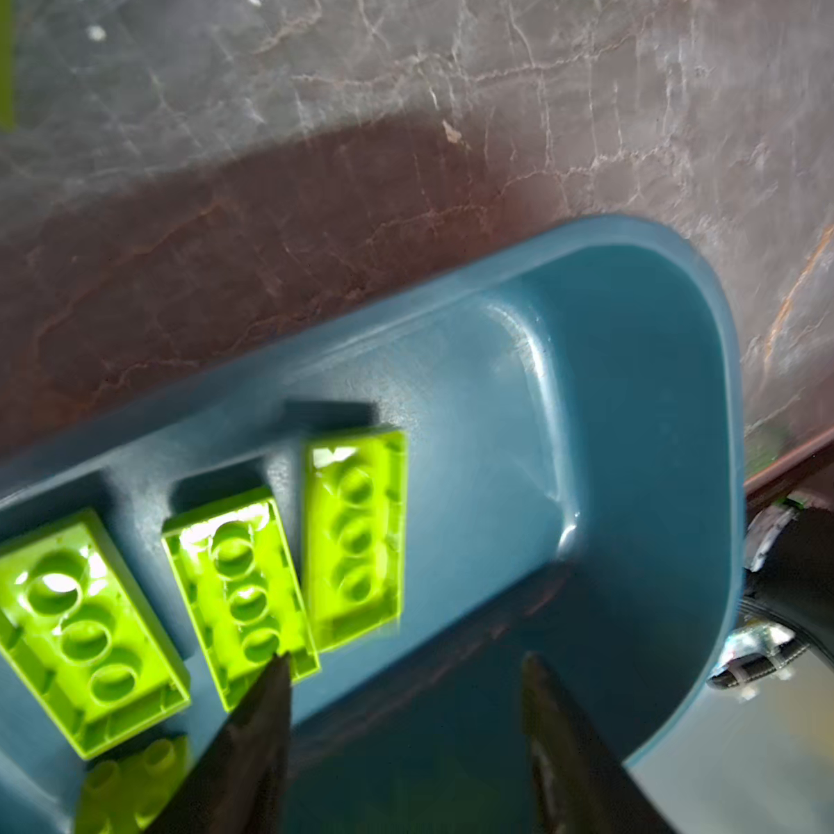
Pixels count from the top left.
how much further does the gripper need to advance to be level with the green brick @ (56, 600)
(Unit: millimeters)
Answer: 32
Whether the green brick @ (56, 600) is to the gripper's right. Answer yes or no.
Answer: No
